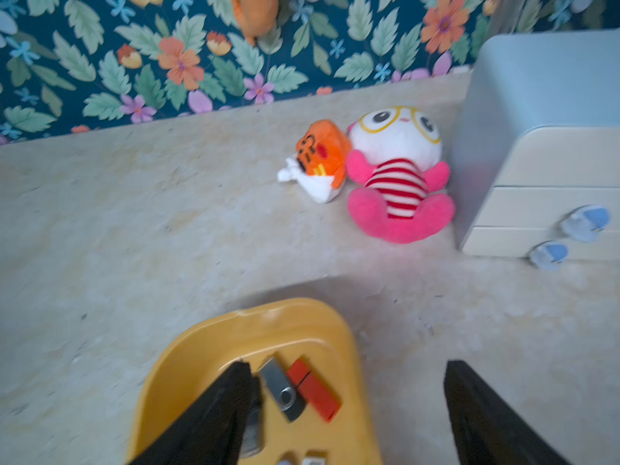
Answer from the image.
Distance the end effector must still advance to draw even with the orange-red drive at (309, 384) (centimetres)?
8.9 centimetres
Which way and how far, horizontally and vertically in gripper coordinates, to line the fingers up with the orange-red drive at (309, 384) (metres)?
0.027 metres to the left, 0.136 metres down
